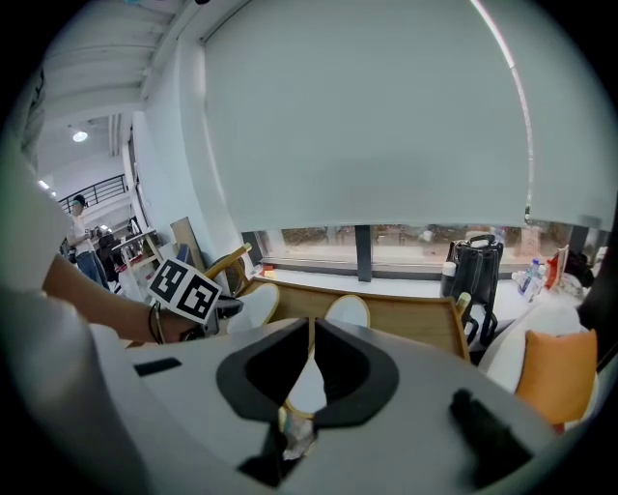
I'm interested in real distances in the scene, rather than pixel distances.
> How far is the point at x=404, y=208 located from the point at x=285, y=168? A rough figure will do.
58 cm
> Determine whether the point at x=439, y=250 or the point at x=304, y=235 is closer to the camera.
The point at x=439, y=250
> Okay, how far behind the point at x=182, y=282 does the point at x=404, y=208 sit? A rough figure will do.
39 cm
> Could you estimate how far the point at x=323, y=273 is from the camera? A rough figure will do.
102 cm
> What distance is the point at x=285, y=168 from the camera at? A rough figure will do.
67 cm
